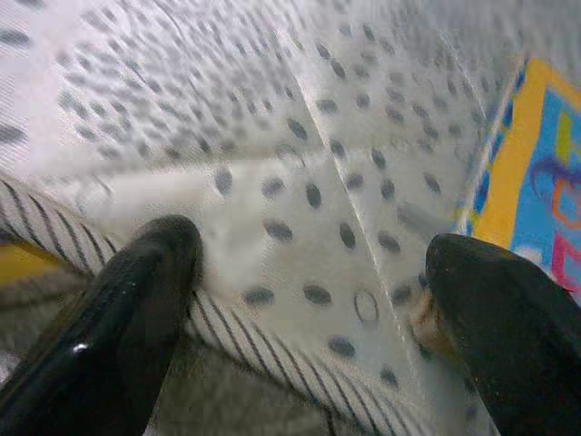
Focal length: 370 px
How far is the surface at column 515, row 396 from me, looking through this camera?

Close to 6.6 centimetres.

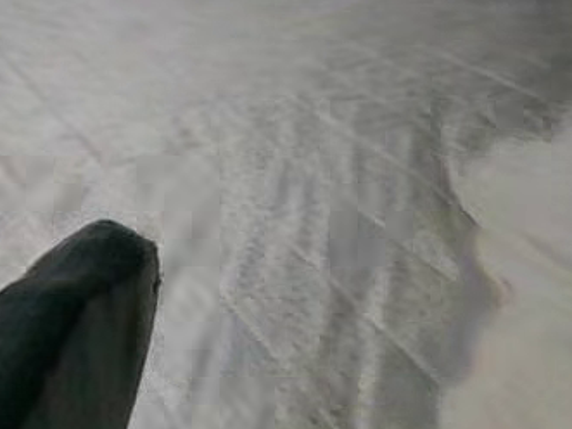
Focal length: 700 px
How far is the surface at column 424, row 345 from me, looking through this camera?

Close to 60.1 centimetres.

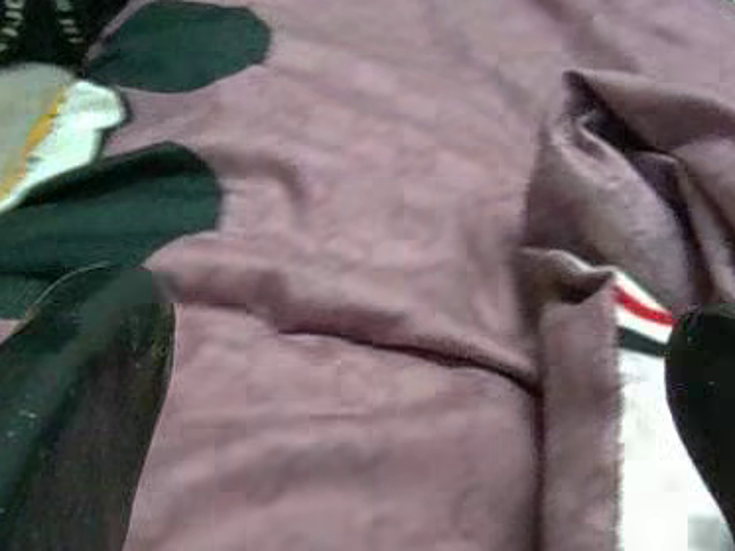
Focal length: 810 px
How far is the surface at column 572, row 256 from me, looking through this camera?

Close to 21.9 centimetres.

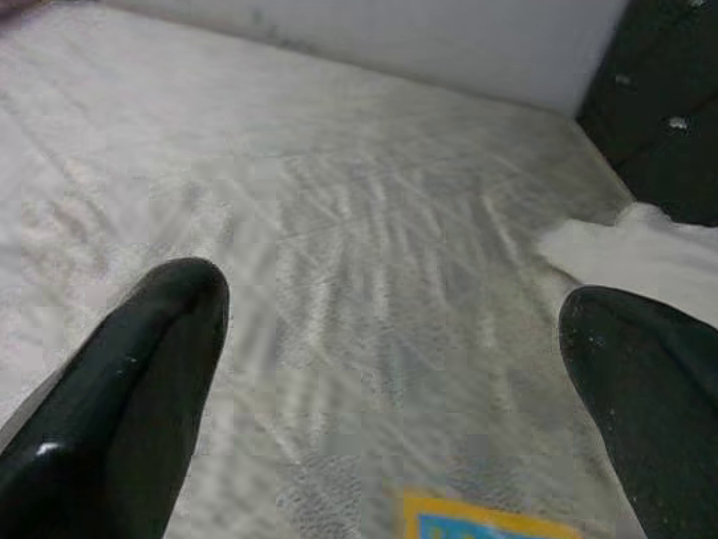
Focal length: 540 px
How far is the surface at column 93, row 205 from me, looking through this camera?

Close to 69.4 centimetres.

